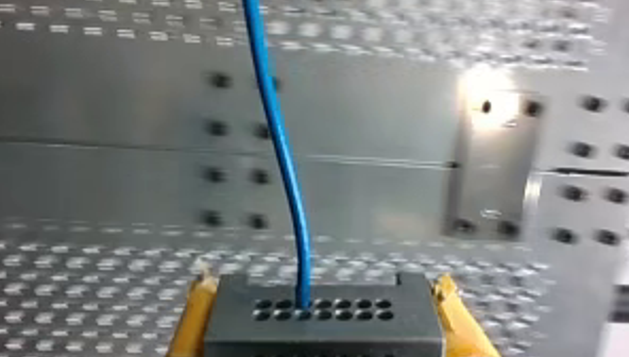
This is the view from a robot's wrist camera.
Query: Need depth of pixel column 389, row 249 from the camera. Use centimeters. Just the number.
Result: 43.4
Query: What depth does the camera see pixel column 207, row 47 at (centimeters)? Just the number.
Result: 40.0
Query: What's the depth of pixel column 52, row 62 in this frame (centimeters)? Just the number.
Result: 39.6
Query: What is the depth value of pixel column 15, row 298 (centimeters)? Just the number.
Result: 42.5
